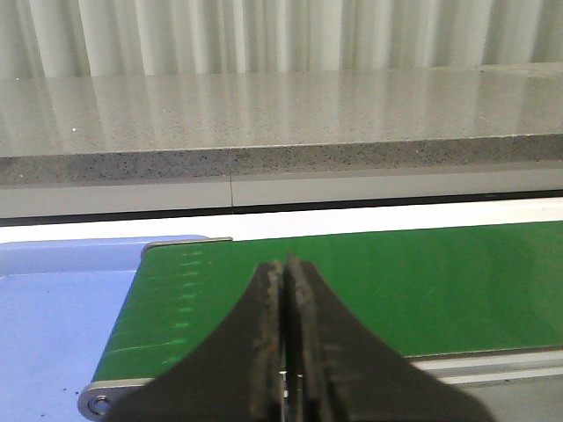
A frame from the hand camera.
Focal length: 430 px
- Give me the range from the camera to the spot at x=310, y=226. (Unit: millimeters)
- Estimated at 547 mm.
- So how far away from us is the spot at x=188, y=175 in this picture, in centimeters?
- Depth: 56.1 cm.
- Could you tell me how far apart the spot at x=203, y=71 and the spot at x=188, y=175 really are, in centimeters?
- Roughly 58.7 cm.
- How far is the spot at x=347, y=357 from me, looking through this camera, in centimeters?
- It's about 7.1 cm away.
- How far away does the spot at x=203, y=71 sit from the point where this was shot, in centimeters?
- Close to 107.4 cm.
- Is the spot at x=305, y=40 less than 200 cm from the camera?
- yes
